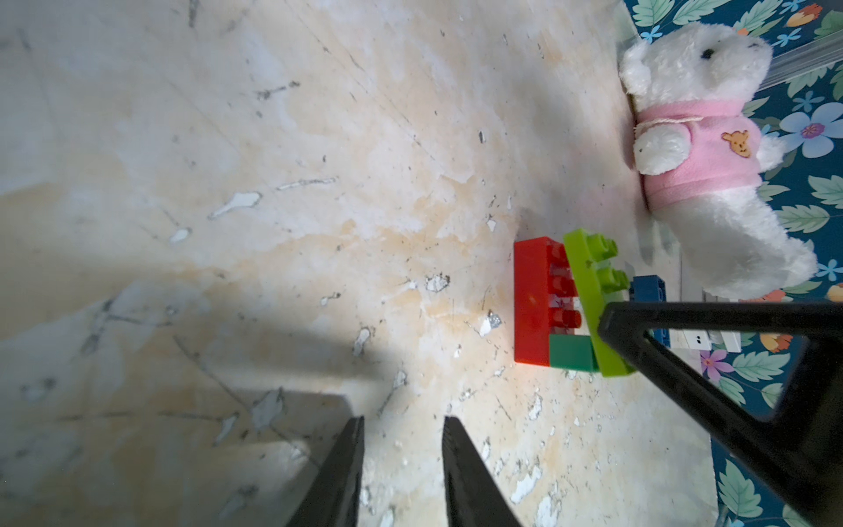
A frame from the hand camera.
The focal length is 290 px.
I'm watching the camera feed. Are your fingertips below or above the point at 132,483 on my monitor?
Above
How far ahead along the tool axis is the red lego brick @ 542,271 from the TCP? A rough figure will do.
About 0.08 m
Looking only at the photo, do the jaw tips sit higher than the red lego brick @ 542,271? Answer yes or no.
No
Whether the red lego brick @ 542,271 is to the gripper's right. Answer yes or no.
Yes
